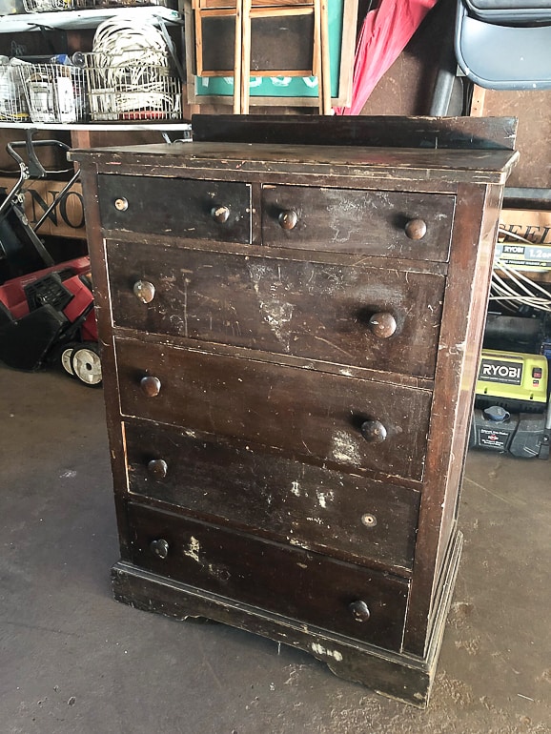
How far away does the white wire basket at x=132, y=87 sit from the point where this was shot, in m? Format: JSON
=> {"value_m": 3.45}
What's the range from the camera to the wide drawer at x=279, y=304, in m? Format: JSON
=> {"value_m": 1.86}
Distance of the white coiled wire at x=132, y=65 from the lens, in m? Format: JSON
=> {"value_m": 3.40}
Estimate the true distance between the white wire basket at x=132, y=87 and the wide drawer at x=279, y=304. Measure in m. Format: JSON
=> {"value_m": 1.92}
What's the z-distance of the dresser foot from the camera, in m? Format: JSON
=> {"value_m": 2.09}
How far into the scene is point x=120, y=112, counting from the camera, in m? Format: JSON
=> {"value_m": 3.51}
